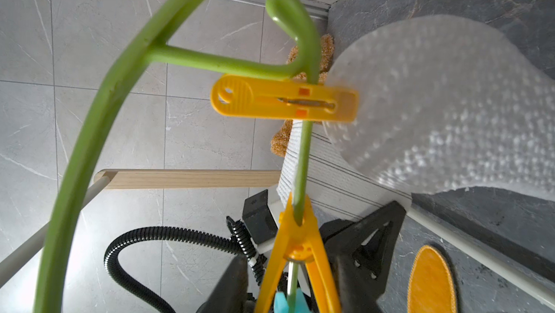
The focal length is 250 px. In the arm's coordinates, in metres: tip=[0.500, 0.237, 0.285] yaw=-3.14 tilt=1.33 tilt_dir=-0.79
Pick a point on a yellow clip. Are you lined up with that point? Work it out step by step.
Yellow clip: at (290, 245)
Going straight down, the gripper lands at: (319, 266)
Error right in the image ≈ -0.008 m
Error up in the image ≈ 0.007 m
Image right, in the arm's axes = (cos(yaw), sin(yaw)) = (cos(-3.14), sin(-3.14)) = (-1.000, -0.002)
Image up, in the arm's axes = (-sin(yaw), cos(yaw)) = (0.002, -1.000)
Move = error right * image right + error up * image up = -0.008 * (-1.000, -0.002) + 0.007 * (0.002, -1.000) = (0.008, -0.007) m
Target = tip + move = (0.500, 0.237) + (0.008, -0.007) = (0.508, 0.230) m
Length of the move = sqrt(0.008^2 + (-0.007)^2) = 0.011 m
Lined up (within 0.02 m)? 0.011 < 0.02, so yes
